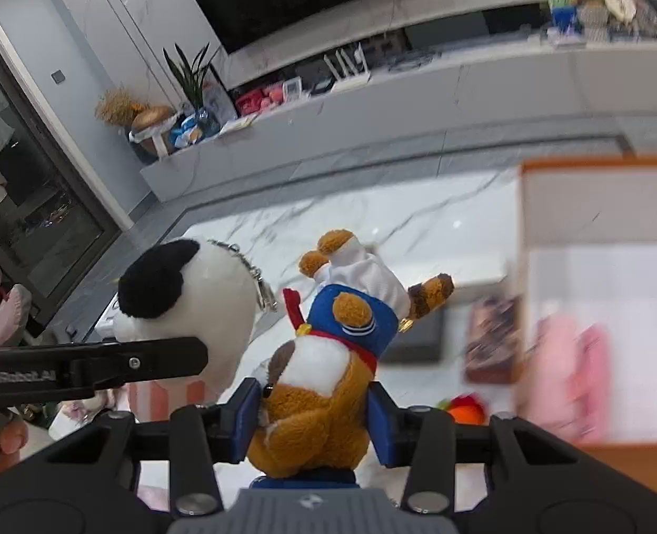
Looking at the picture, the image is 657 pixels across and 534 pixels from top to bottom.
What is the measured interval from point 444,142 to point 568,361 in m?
1.484

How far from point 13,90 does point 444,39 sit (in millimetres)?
2657

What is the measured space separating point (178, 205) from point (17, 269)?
1.197m

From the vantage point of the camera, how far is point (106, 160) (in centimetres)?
235.4

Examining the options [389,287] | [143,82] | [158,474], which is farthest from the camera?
[143,82]

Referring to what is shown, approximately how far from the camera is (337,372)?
0.124 m

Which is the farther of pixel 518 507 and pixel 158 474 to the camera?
pixel 158 474

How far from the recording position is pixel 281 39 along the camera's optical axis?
1744 mm

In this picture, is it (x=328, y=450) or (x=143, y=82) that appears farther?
(x=143, y=82)

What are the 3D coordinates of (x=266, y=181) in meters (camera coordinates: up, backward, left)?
(0.447, -2.002, 0.319)

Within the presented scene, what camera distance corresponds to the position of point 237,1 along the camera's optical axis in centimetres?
155.9

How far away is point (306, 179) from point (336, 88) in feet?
1.505

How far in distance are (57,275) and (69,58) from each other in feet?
5.086

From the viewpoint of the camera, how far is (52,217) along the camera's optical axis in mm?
2241

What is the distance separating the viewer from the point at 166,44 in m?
1.904

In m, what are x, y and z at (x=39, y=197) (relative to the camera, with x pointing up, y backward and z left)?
(0.528, -2.154, 1.990)

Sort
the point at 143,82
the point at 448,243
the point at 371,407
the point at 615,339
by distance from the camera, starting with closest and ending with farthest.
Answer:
the point at 371,407 → the point at 615,339 → the point at 448,243 → the point at 143,82

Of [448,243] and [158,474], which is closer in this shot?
[158,474]

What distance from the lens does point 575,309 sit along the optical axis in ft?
1.061

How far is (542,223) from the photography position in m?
0.380

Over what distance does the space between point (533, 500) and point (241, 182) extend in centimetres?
222.4

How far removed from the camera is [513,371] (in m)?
0.290

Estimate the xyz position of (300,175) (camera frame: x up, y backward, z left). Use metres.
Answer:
(0.446, -1.874, 0.132)
